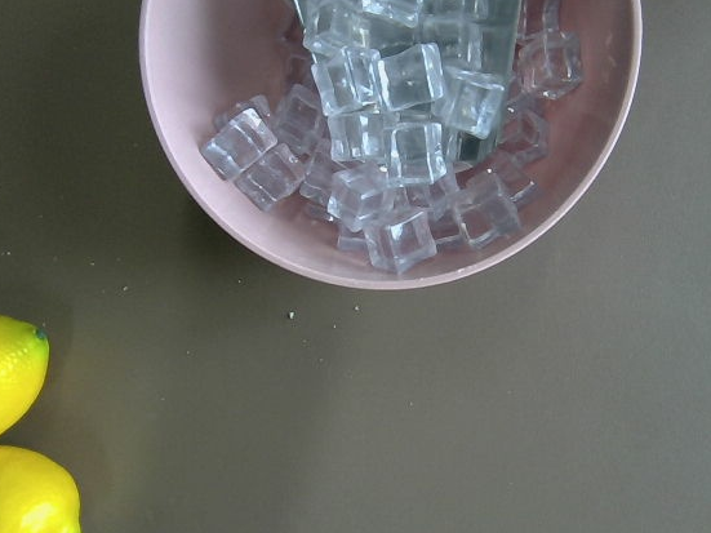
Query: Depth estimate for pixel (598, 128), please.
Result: Looks like 244 millimeters.
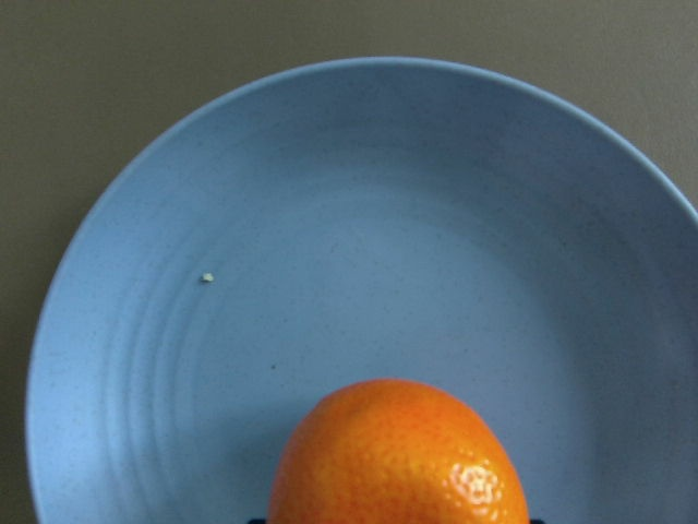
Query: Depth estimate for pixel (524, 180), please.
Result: Looks like 166 millimeters.
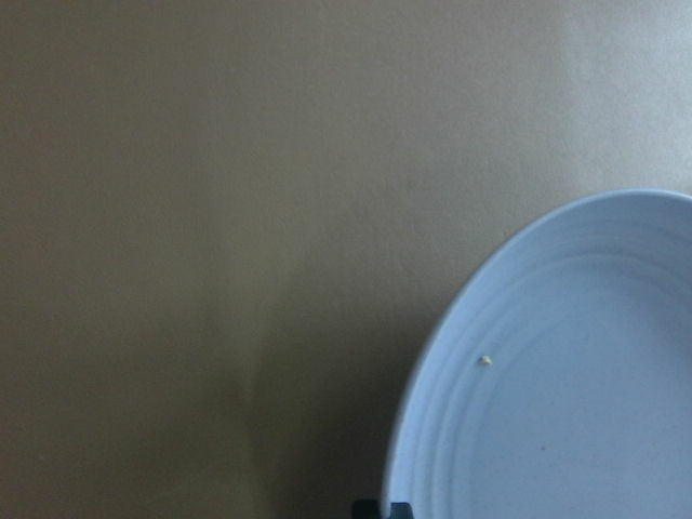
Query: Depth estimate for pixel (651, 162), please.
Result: Looks like 276 millimeters.
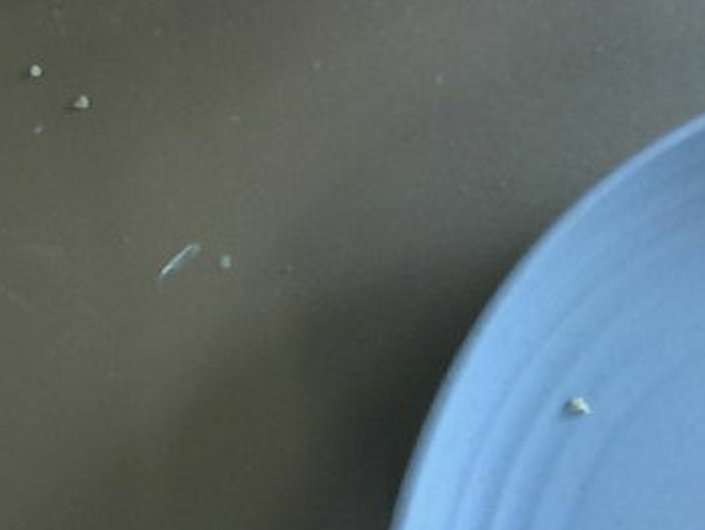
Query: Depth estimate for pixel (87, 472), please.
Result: Looks like 175 millimeters.
